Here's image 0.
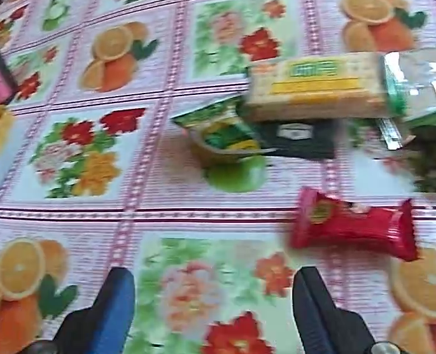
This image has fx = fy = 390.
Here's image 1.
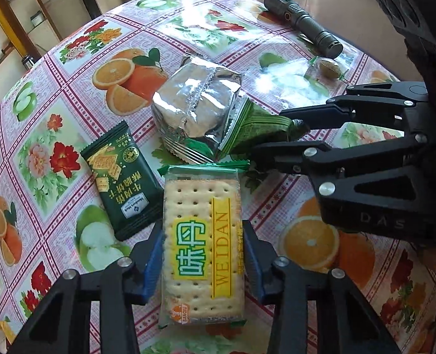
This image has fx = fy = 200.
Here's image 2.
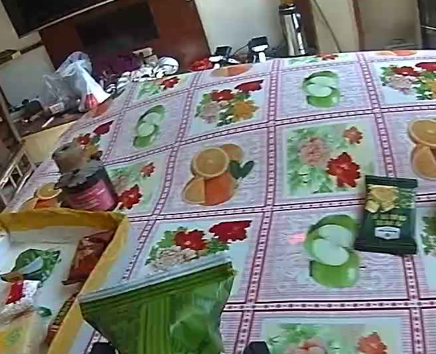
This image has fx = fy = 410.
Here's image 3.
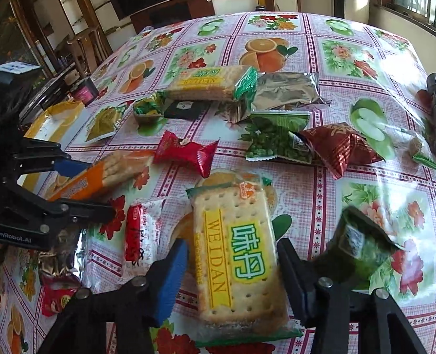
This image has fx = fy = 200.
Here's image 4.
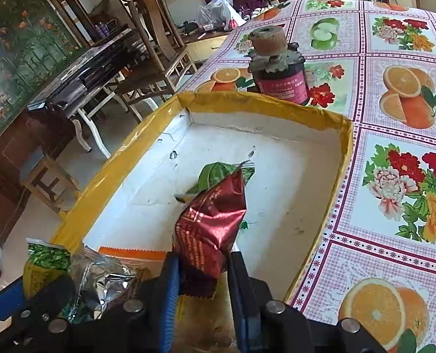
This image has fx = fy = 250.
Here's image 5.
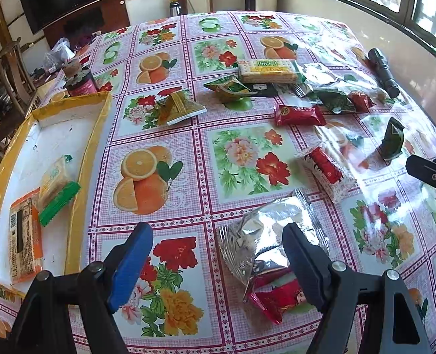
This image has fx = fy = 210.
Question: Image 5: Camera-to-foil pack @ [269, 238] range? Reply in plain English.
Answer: Around 15.0 centimeters.

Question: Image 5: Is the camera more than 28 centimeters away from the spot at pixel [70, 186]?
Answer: Nope

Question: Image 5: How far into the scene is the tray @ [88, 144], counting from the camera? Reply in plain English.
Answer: 19.6 centimeters or so.

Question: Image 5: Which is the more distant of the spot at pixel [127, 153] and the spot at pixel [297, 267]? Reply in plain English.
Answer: The spot at pixel [127, 153] is farther.

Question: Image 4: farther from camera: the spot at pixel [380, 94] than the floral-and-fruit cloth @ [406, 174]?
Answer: Yep

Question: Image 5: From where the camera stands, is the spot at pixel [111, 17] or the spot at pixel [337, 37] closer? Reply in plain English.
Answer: The spot at pixel [337, 37] is closer.

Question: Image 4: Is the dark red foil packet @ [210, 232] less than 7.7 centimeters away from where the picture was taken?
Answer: Nope

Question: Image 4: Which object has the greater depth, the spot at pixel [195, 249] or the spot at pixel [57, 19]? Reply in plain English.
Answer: The spot at pixel [57, 19] lies farther out.

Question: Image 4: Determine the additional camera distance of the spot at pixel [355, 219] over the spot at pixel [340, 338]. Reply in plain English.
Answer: Something like 9.8 centimeters.

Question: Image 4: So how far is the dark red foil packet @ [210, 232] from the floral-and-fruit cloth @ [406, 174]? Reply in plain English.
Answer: Around 16.7 centimeters, point to point.

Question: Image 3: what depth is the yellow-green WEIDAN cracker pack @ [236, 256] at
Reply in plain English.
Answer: It's about 10.3 centimeters away.

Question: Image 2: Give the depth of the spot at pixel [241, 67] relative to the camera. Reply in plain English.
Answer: Maybe 60.0 centimeters.

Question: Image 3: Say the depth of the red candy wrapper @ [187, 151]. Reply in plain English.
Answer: About 16.1 centimeters from the camera.

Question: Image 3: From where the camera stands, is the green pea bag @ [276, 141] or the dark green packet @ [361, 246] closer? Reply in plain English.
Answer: That would be the dark green packet.

